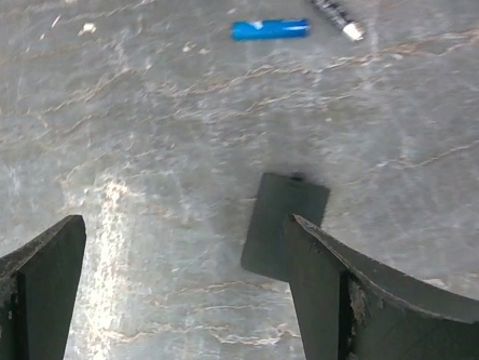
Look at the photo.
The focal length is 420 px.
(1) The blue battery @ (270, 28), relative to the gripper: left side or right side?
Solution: right
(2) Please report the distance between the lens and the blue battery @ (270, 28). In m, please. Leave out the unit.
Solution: 0.237
